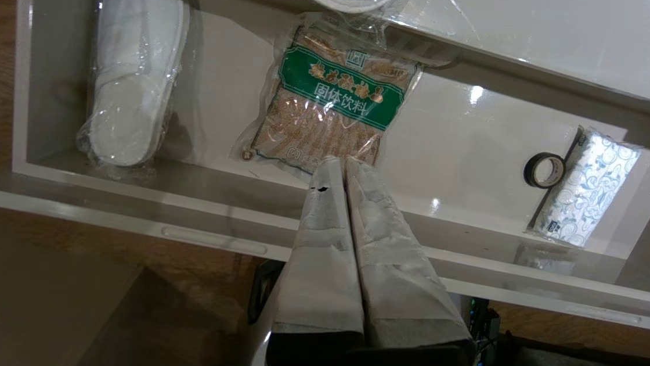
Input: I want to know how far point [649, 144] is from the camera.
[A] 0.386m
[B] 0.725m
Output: B
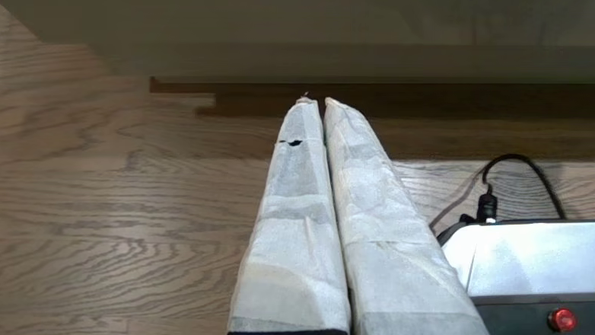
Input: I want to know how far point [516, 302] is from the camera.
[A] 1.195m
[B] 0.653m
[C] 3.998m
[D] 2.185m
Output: B
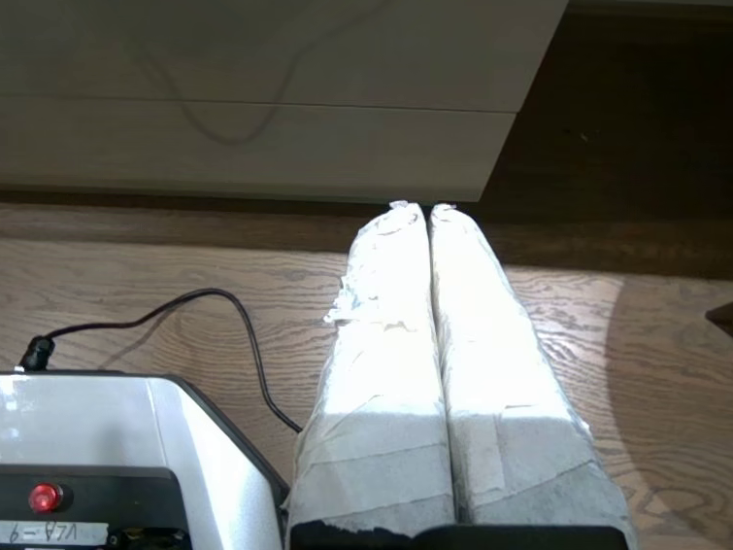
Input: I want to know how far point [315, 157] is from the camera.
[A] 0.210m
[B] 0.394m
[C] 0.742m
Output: C
